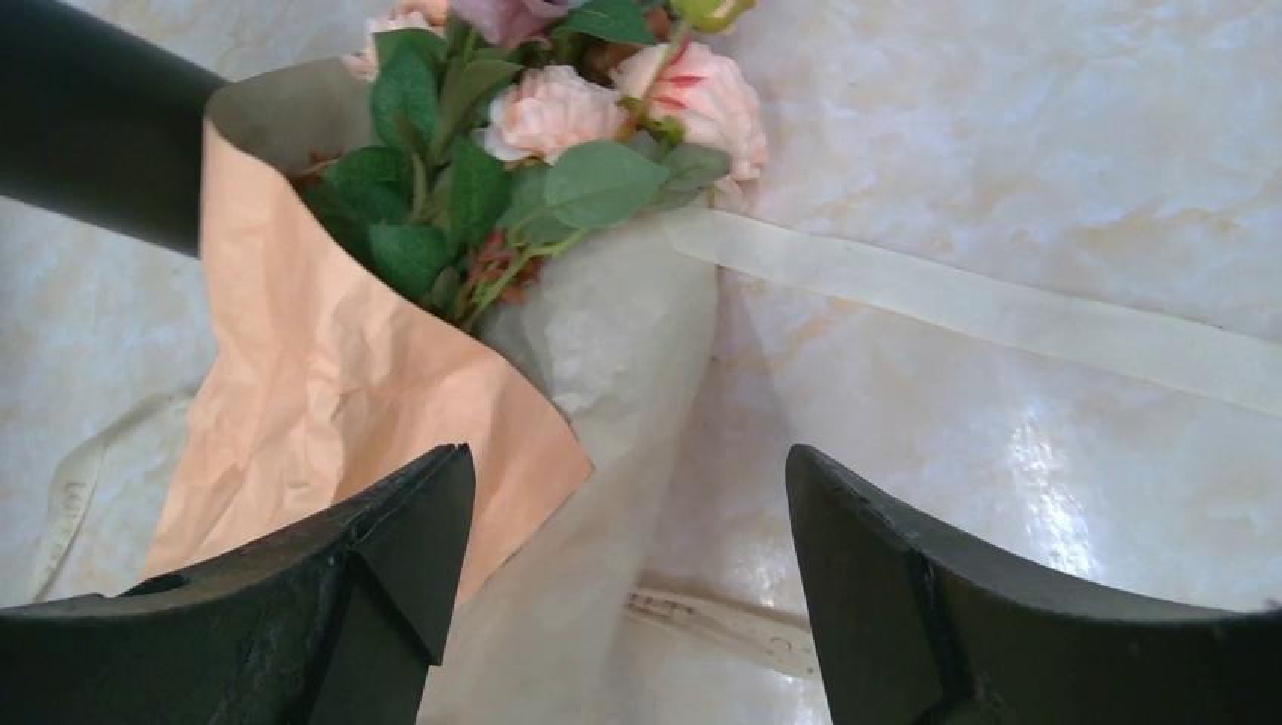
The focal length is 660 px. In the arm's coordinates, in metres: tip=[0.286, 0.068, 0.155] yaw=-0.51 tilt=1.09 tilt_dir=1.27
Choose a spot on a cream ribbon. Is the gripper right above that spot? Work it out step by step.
Cream ribbon: at (1167, 351)
Where the gripper would land: (750, 471)
Offset right in the picture ~ 0.152 m
Offset up in the picture ~ 0.042 m
Picture right, in the arm's axes = (cos(yaw), sin(yaw)) = (cos(-0.51), sin(-0.51)) = (0.873, -0.488)
Picture up, in the arm's axes = (-sin(yaw), cos(yaw)) = (0.488, 0.873)
Move = offset right * picture right + offset up * picture up = 0.152 * (0.873, -0.488) + 0.042 * (0.488, 0.873) = (0.153, -0.038) m
Target = tip + move = (0.286, 0.068) + (0.153, -0.038) = (0.439, 0.030) m
Length of the move = sqrt(0.153**2 + (-0.038)**2) = 0.158 m
Lined up (within 0.02 m)? 0.158 >= 0.02, so no
